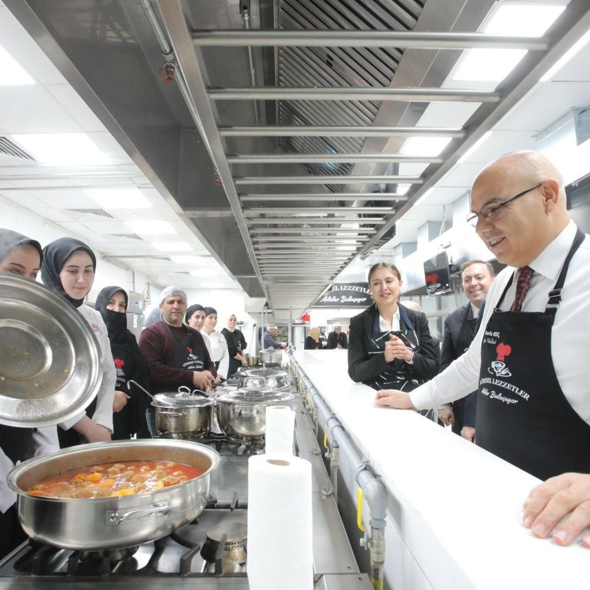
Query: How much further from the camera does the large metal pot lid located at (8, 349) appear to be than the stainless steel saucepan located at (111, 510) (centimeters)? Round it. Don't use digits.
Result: twenty centimetres
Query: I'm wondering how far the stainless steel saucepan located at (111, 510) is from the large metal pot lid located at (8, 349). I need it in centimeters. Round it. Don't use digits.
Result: forty-three centimetres
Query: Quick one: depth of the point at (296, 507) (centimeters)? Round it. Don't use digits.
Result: sixty centimetres
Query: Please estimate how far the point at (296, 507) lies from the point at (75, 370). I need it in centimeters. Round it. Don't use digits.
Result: sixty-four centimetres
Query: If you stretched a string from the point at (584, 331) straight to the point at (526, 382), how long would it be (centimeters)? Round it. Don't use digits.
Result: fifteen centimetres
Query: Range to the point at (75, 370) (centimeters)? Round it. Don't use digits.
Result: one hundred one centimetres
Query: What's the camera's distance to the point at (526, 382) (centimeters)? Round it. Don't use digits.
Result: ninety-four centimetres
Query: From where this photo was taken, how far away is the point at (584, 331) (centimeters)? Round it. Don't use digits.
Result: eighty-eight centimetres
